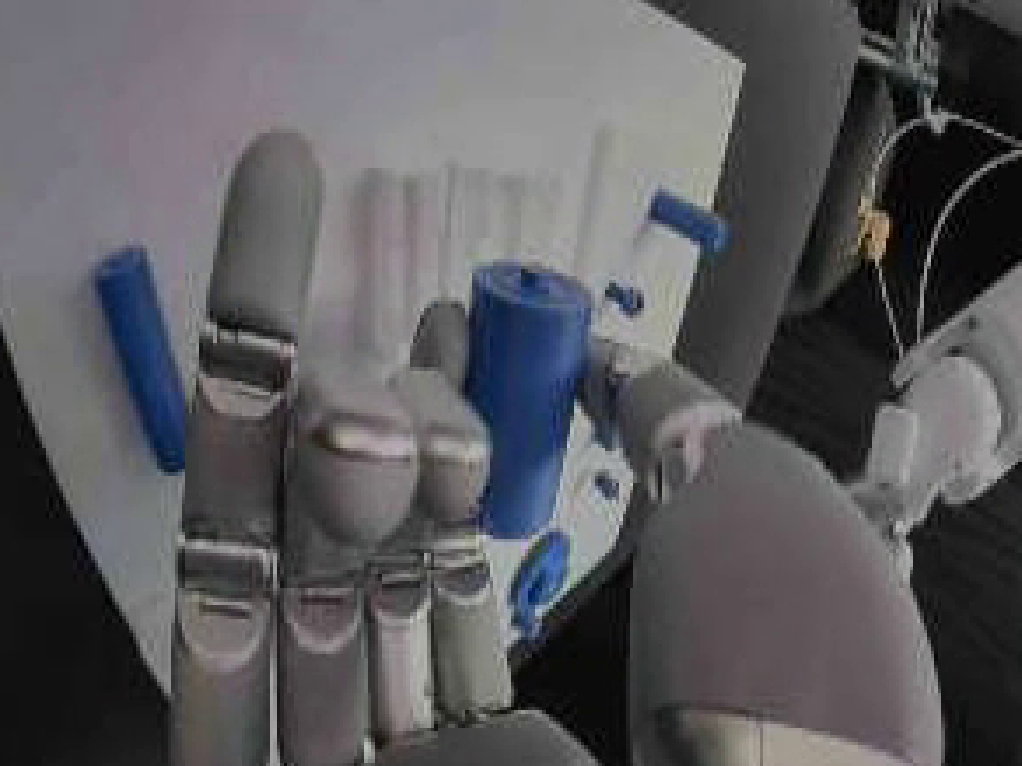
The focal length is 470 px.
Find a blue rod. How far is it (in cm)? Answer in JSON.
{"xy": [145, 355], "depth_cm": 9.4}
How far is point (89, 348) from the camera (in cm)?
9.3
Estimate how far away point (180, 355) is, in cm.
11.4
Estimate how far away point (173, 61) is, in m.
0.080
